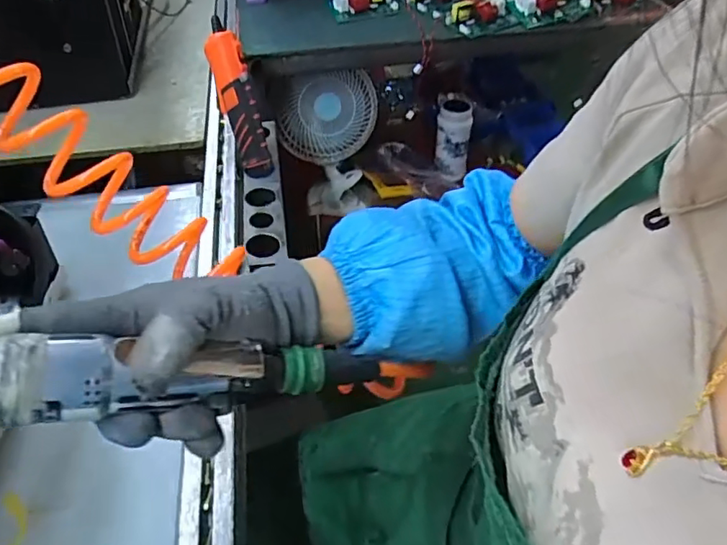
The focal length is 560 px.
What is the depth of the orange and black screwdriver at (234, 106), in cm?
75.4
